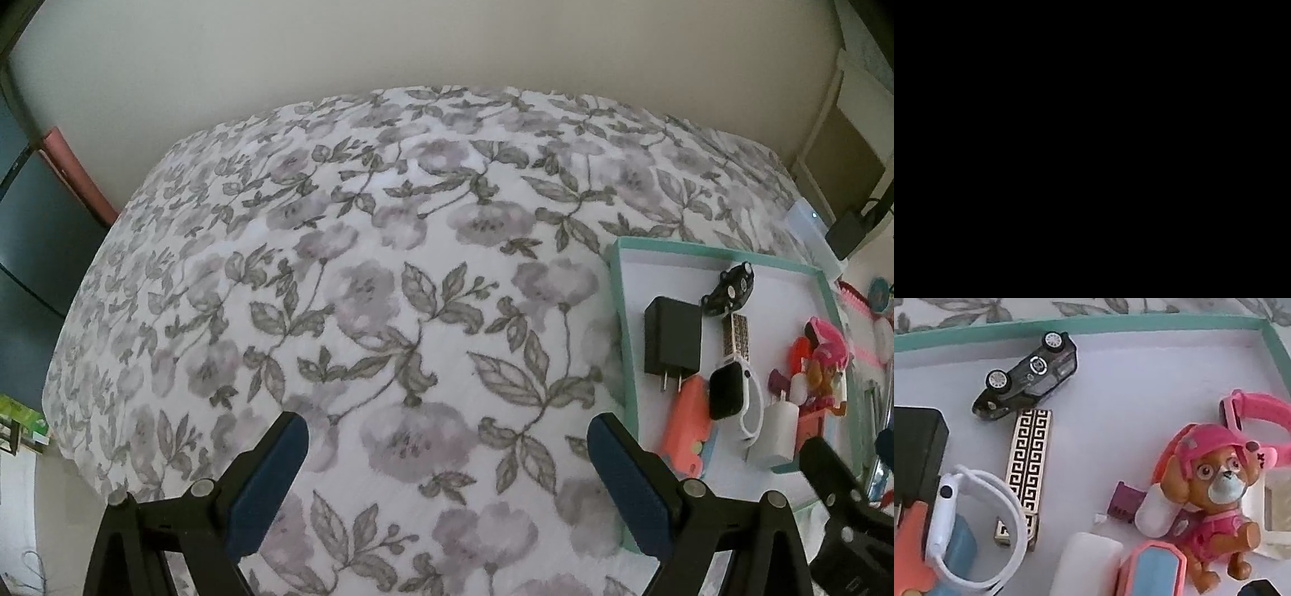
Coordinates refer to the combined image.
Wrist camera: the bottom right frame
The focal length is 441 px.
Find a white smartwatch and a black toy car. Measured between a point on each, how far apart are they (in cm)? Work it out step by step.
White smartwatch: pixel (971, 528), depth ≈ 23.5 cm
Black toy car: pixel (1028, 376), depth ≈ 24.8 cm
Gap across the image ≈ 9.0 cm
Depth gap = 24.8 − 23.5 = 1.3 cm
Straight-line distance = √(gap across the image² + depth gap²) = √(9.0² + 1.3²) = 9.1 cm
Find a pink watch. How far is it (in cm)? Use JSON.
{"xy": [1263, 421], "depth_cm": 26.8}
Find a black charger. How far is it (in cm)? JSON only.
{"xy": [903, 461], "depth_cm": 22.5}
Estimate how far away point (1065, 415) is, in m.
0.269
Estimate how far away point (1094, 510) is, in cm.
24.0
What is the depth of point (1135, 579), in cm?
15.4
